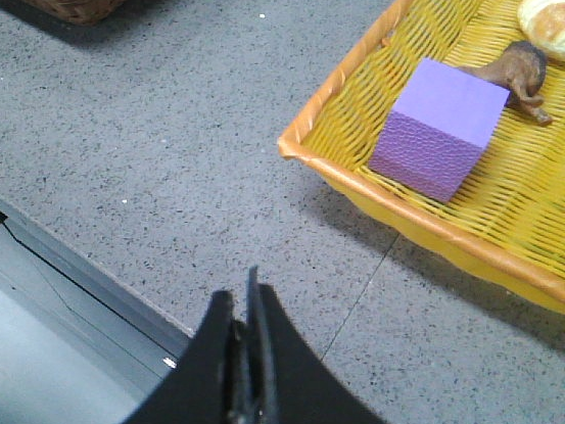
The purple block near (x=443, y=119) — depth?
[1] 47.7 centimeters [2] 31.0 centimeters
[2] 31.0 centimeters

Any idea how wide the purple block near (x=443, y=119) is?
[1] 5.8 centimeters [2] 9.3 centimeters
[1] 5.8 centimeters

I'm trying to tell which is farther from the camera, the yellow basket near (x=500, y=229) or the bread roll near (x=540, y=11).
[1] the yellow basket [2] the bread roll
[2] the bread roll

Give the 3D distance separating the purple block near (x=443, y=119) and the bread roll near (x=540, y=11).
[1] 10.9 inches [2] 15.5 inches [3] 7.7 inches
[3] 7.7 inches

